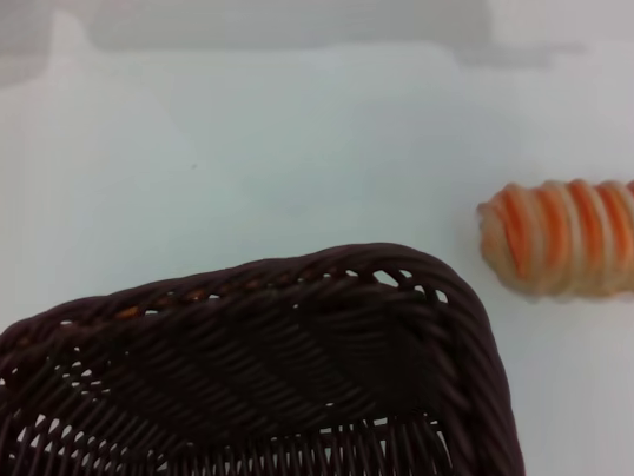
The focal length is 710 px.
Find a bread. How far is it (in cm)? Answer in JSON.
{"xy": [583, 236], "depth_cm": 36.6}
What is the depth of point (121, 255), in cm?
38.1
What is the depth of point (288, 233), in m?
0.397
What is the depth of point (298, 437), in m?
0.317
